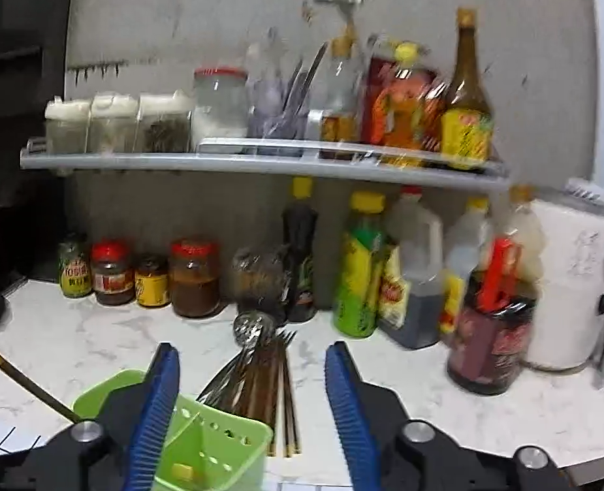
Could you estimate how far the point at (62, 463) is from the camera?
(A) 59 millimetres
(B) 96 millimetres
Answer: A
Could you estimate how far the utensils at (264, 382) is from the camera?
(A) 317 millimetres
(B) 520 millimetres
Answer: B
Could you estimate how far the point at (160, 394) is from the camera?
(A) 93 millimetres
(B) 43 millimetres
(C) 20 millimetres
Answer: A
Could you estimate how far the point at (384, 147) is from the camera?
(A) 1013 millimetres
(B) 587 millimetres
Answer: B
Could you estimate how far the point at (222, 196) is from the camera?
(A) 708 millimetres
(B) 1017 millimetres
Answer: A
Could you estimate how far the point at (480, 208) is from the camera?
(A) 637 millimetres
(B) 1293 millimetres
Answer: A
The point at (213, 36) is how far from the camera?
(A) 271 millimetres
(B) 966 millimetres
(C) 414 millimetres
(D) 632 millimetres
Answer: D
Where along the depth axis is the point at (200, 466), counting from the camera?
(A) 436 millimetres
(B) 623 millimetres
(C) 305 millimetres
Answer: C
